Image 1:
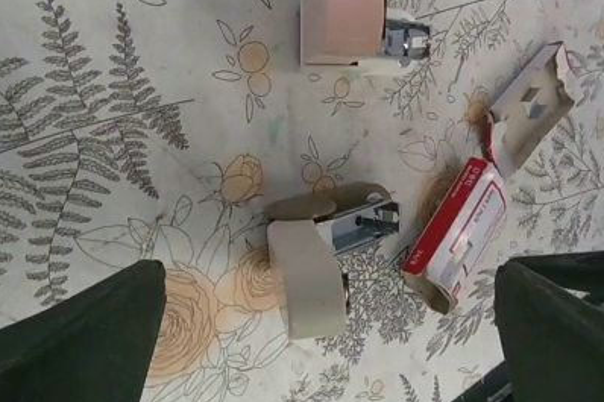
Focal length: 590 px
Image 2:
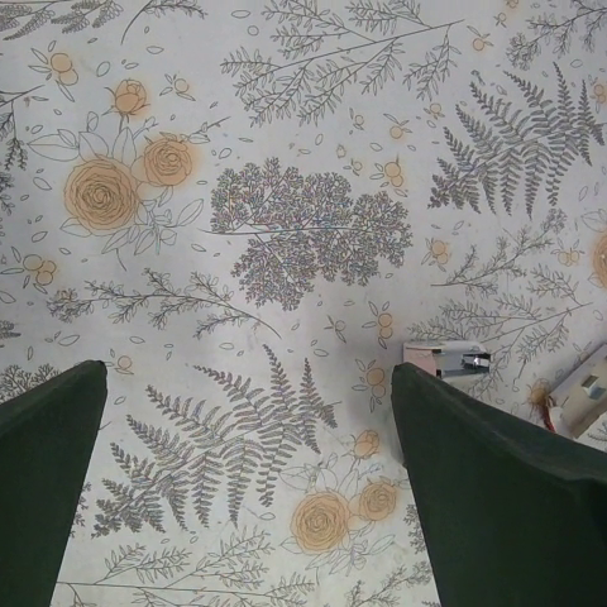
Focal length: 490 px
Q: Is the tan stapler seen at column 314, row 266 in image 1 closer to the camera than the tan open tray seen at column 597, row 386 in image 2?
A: yes
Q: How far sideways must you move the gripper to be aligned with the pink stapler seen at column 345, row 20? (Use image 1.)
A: 0.2 inches right
